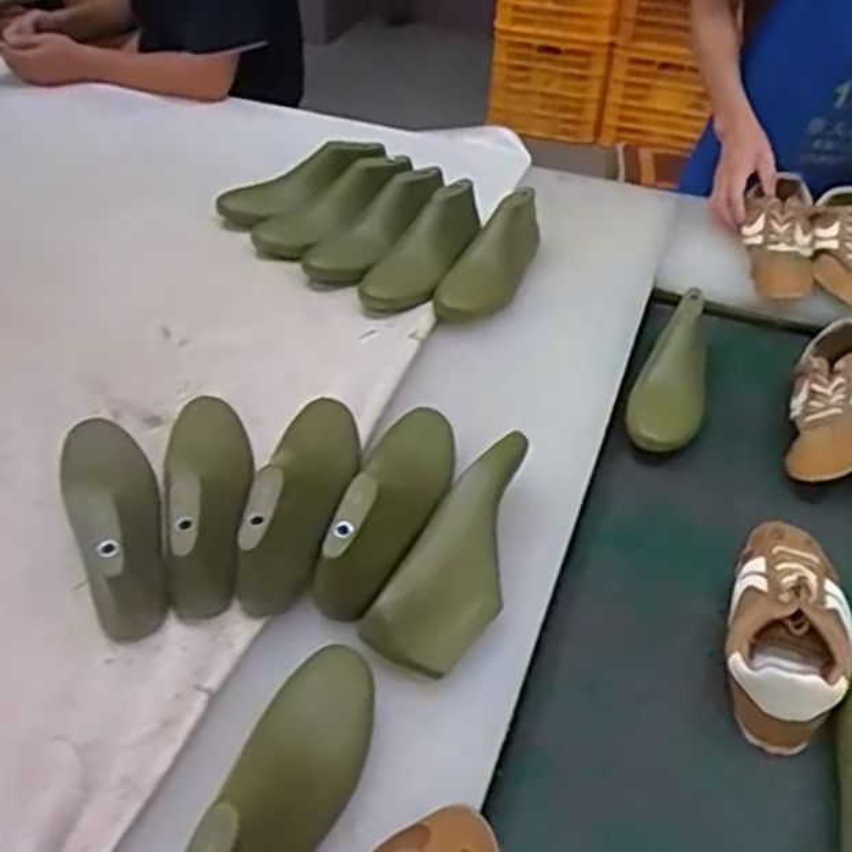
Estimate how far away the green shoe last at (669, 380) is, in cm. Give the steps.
Endpoints: (683, 294), (679, 450)
True size ≈ 18.3 cm
Size in the image = sqrt((683 - 679)^2 + (450 - 294)^2) = 156 px
Focal length ≈ 890 px
Depth = focal length * true size / size in the image = 890 * 18.3 / 156 = 104.4 cm
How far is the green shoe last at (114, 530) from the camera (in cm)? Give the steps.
Endpoints: (88, 419), (150, 633)
True size ≈ 19.9 cm
Size in the image = sqrt((150 - 88)^2 + (633 - 419)^2) = 223 px
Depth = focal length * true size / size in the image = 890 * 19.9 / 223 = 79.4 cm
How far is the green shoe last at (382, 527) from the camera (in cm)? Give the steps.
Endpoints: (444, 417), (319, 610)
True size ≈ 21.0 cm
Size in the image = sqrt((444 - 319)^2 + (610 - 417)^2) = 230 px
Depth = focal length * true size / size in the image = 890 * 21.0 / 230 = 81.3 cm
